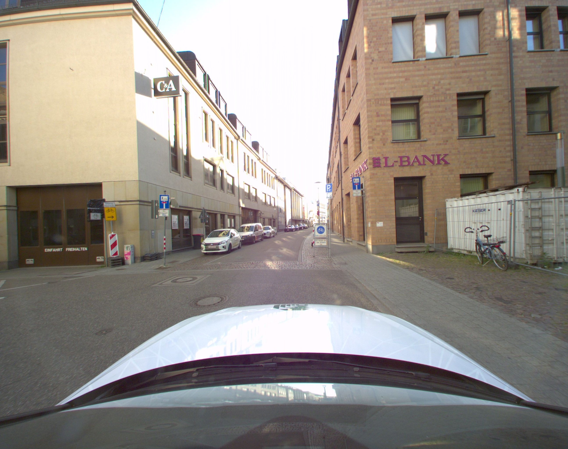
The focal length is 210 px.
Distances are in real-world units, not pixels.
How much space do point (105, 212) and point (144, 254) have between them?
254cm

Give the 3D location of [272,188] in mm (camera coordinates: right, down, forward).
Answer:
(-3110, -6748, 42043)

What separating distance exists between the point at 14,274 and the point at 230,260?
9177mm

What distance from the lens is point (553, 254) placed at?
21.3 feet

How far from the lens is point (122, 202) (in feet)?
34.1

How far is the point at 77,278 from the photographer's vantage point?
7.32 m

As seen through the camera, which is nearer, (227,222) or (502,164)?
(502,164)

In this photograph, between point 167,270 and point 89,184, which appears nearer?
point 167,270

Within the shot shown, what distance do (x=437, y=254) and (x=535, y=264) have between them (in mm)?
2749

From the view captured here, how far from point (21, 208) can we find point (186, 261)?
30.5 feet

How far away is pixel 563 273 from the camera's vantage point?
5.36 meters

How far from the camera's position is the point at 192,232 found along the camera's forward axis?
15.3m

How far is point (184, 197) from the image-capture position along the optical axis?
14281mm

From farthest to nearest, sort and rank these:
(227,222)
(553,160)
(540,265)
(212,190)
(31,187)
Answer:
(227,222) → (212,190) → (31,187) → (553,160) → (540,265)

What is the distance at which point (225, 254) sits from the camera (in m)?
12.4

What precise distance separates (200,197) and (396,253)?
13.9 meters

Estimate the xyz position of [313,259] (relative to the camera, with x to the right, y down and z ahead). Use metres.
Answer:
(1.14, 1.59, 9.57)

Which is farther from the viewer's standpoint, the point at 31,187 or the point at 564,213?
the point at 31,187

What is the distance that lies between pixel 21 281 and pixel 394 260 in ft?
43.5

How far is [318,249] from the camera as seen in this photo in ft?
42.0

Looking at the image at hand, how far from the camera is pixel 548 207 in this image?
21.4ft

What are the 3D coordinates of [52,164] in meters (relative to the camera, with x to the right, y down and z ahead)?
(-11.69, -2.88, 10.57)

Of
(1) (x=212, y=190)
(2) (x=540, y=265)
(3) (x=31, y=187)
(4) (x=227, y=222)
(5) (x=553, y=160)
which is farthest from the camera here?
(4) (x=227, y=222)
